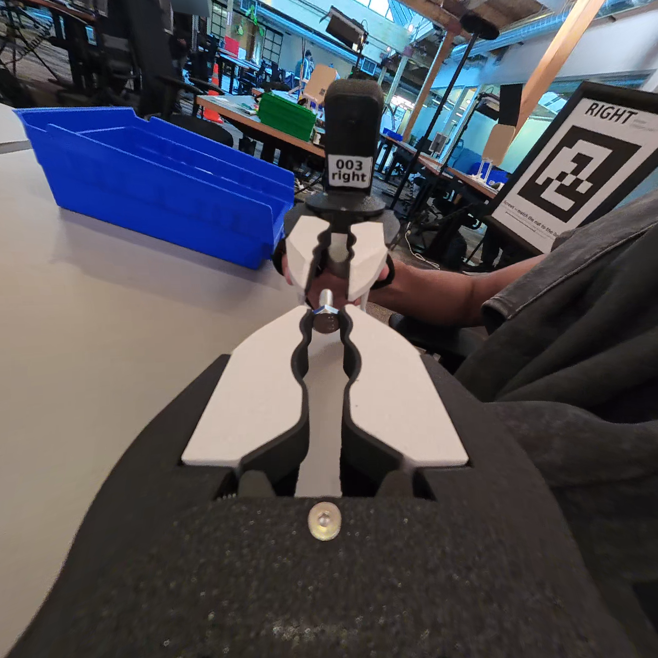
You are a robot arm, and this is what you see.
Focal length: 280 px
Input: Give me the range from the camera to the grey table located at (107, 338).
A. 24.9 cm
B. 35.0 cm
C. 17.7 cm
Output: A
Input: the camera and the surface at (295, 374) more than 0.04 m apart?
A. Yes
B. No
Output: A
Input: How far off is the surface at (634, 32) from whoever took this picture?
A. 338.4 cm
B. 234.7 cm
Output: A
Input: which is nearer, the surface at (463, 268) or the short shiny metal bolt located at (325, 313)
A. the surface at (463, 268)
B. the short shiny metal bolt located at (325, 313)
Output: B
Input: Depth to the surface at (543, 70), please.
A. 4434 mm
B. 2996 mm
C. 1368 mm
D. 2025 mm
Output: B
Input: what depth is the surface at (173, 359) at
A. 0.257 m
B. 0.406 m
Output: A
